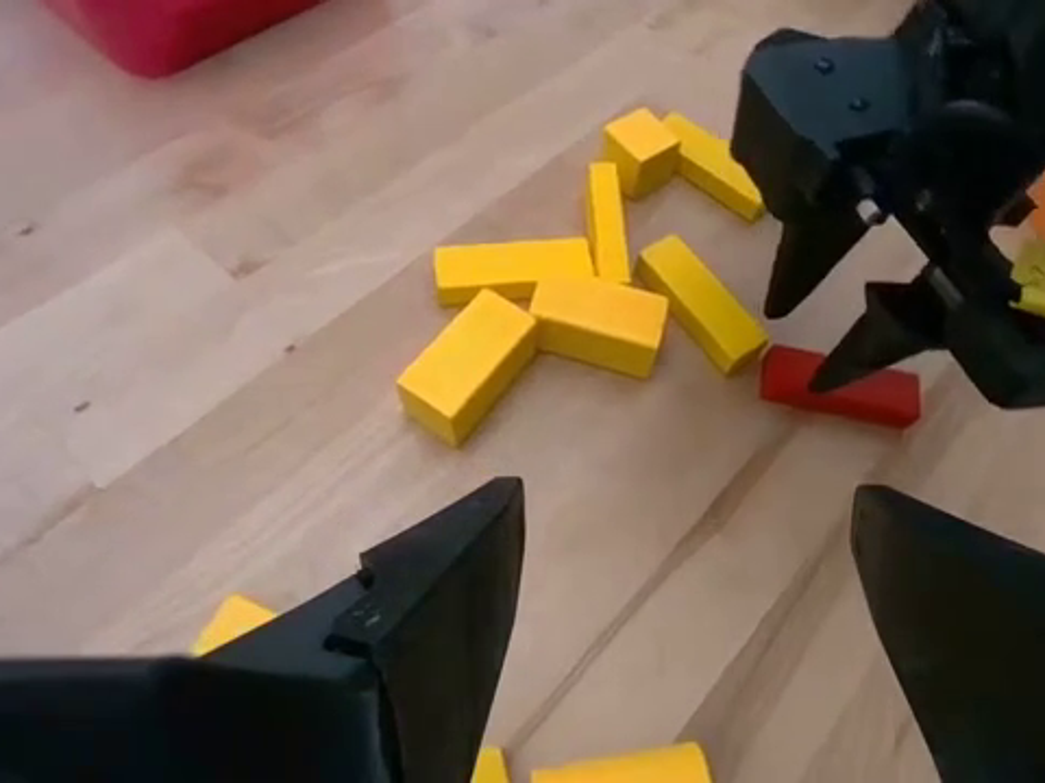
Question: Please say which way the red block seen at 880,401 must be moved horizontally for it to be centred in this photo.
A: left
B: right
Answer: A

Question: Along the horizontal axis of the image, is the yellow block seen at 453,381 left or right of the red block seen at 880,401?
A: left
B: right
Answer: A

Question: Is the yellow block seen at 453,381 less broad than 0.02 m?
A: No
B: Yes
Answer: A

